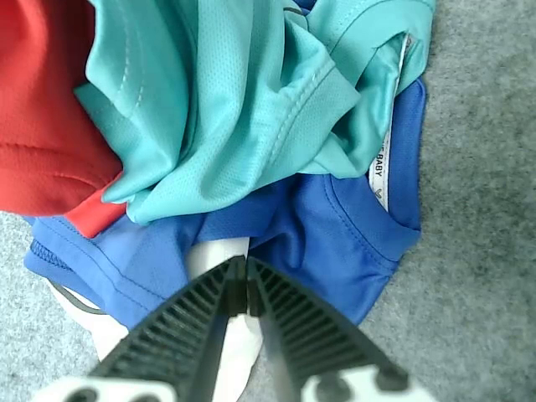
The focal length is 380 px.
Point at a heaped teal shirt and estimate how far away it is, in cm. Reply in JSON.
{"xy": [219, 100], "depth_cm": 14.0}
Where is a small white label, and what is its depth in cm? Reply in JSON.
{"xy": [378, 171], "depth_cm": 21.4}
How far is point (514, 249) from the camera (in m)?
0.196
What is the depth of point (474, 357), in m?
0.196
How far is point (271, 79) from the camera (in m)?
0.150
